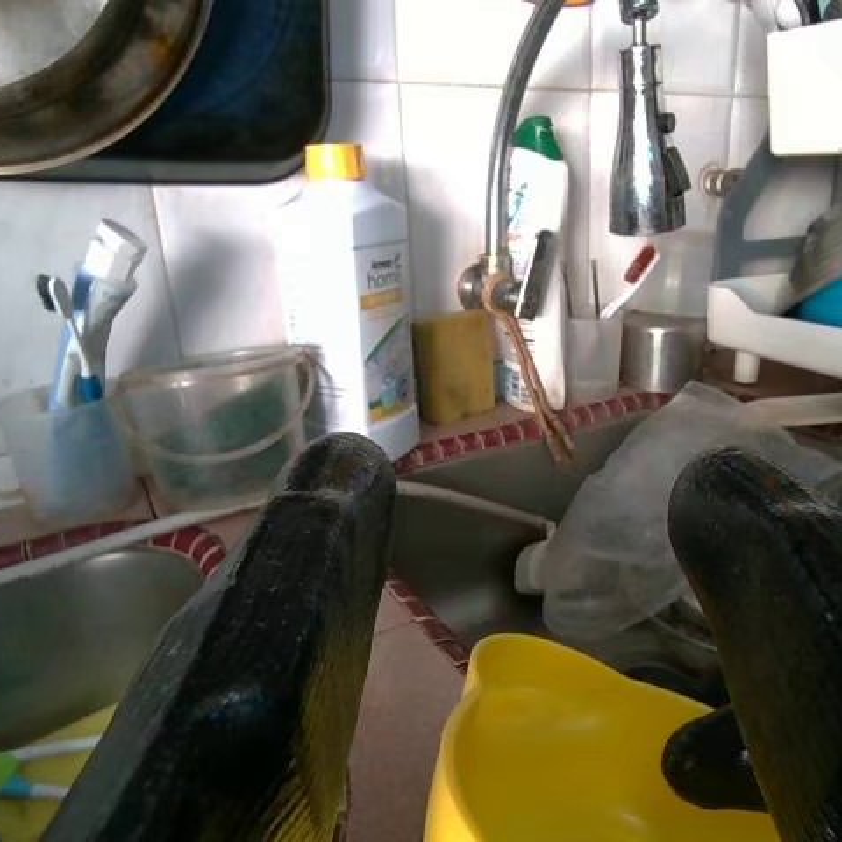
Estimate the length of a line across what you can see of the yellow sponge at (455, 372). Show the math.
Actual span ≈ 9.4 cm
Edges: (451, 314), (459, 420)
Span in the image = √((459 − 451)² + (420 − 314)²) = 106 px
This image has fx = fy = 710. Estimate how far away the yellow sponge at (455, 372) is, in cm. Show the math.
Depth = focal length × actual span / span in the image = 710 × 9.4 / 106 = 63.0 cm
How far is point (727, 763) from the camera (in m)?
0.19
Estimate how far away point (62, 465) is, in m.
0.44
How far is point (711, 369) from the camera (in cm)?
73.0
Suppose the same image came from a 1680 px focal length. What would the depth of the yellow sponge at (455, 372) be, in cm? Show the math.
Depth = focal length × actual span / span in the image = 1680 × 9.4 / 106 = 149.0 cm
